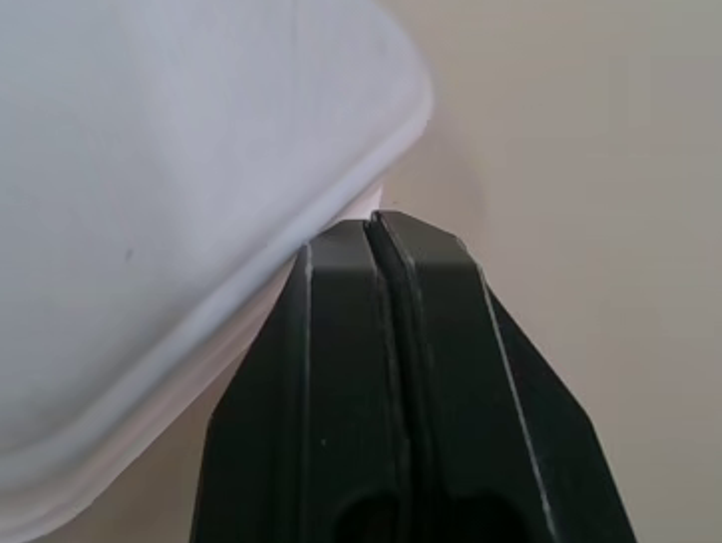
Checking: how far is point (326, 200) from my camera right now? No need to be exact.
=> Close to 10 centimeters.
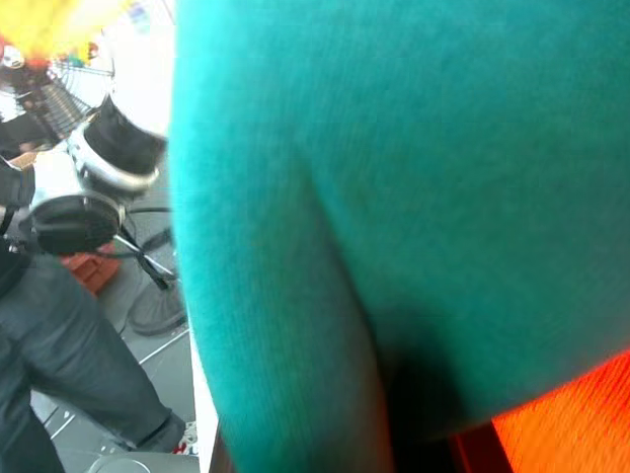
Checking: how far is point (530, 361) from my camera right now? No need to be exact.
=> Close to 6 centimeters.
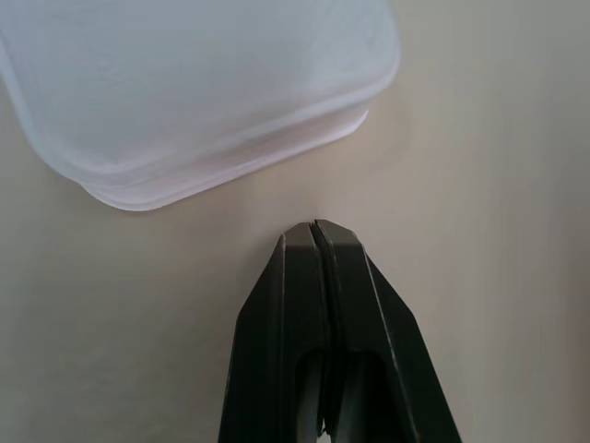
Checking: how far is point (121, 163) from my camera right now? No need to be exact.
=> Close to 8 centimeters.
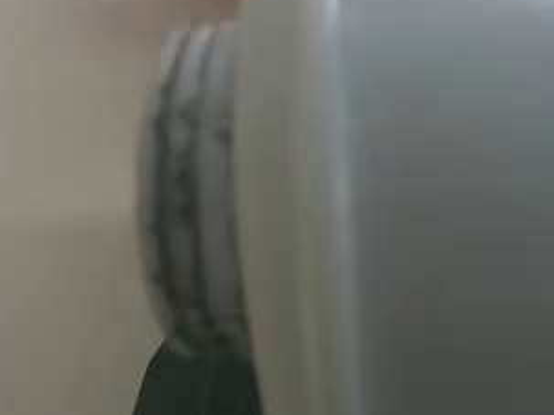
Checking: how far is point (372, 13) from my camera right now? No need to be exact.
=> Close to 6 centimeters.
